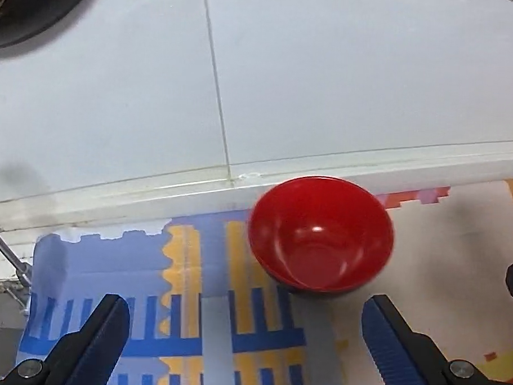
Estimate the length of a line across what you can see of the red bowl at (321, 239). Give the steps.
Real size: about 12.2 cm
Opposite edges: (247, 232), (394, 238)
Apparent size = sqrt((394 - 247)^2 + (238 - 232)^2) = 147 px
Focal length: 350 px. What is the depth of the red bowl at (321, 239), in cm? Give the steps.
Depth = focal length * real size / apparent size = 350 * 12.2 / 147 = 29.0 cm
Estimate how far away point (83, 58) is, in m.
0.246
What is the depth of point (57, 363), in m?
0.072
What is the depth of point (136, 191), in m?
0.352
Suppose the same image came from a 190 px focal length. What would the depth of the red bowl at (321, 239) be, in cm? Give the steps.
Depth = focal length * real size / apparent size = 190 * 12.2 / 147 = 15.8 cm
